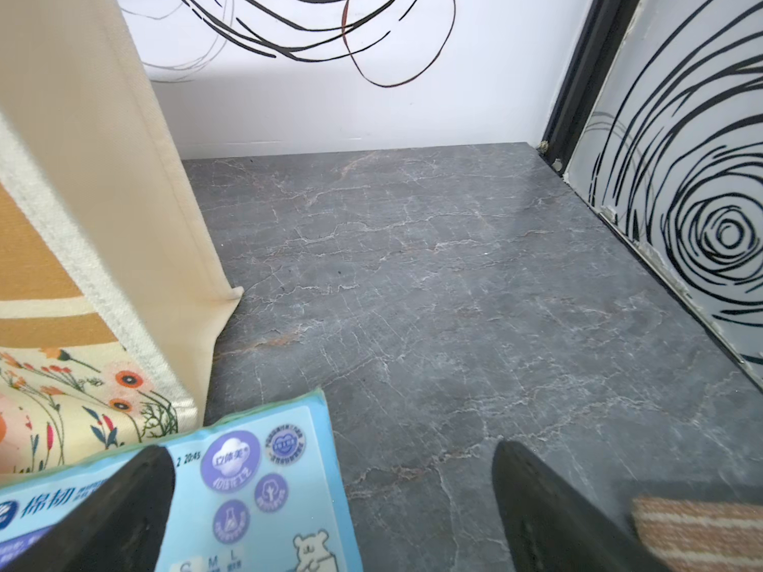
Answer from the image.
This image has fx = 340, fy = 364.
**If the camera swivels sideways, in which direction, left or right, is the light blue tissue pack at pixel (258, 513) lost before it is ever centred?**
right

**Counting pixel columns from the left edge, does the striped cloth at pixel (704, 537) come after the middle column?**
yes

